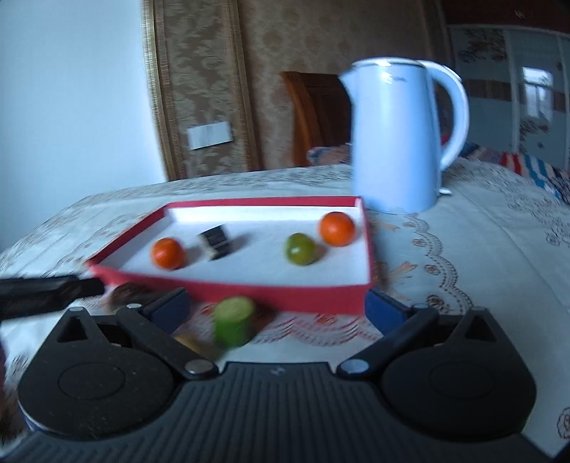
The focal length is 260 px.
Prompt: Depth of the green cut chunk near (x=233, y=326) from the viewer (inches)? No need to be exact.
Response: 7 in.

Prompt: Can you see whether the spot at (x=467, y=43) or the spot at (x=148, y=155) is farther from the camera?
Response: The spot at (x=467, y=43).

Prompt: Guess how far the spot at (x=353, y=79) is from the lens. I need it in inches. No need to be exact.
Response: 14 in.

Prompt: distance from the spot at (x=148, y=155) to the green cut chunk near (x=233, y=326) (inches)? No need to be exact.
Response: 38 in.

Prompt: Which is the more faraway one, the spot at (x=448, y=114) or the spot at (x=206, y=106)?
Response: The spot at (x=448, y=114).

